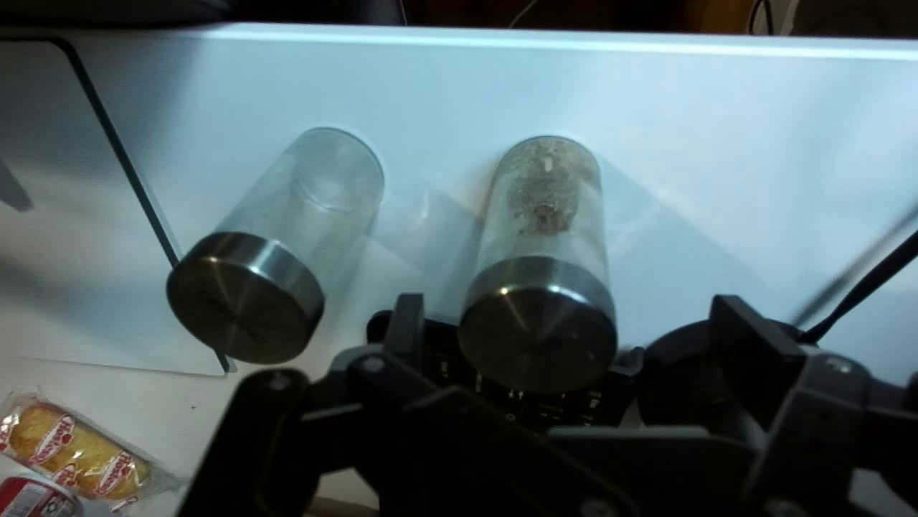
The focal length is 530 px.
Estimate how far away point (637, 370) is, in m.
0.250
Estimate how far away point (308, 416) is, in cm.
10.8
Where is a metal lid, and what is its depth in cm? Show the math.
Pixel: (244, 291)
Edge pixels: (192, 250), (304, 348)
Size in the image = sqrt((304 - 192)^2 + (348 - 250)^2) = 149 px
Real size ≈ 4.3 cm
Distance from the camera = focal length * real size / size in the image = 530 * 4.3 / 149 = 15.3 cm
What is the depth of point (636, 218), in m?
0.219
